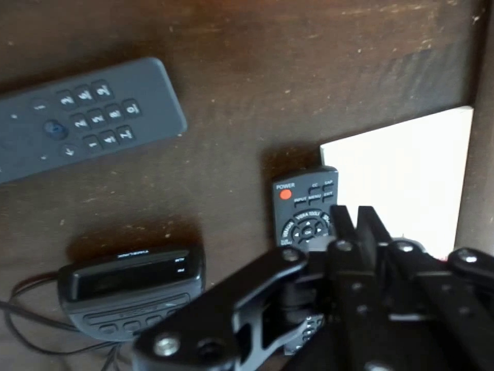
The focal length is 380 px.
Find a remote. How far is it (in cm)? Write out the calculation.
Location: (98, 112)
Edges: (48, 83), (69, 163)
Span in pixels = √((69 - 48)² + (163 - 83)²) = 83 px
Real span ≈ 4.5 cm
Depth = focal length × real span / span in pixels = 380 × 4.5 / 83 = 20.6 cm
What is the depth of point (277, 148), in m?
0.27
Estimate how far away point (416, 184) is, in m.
0.32
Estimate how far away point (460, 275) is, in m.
0.12
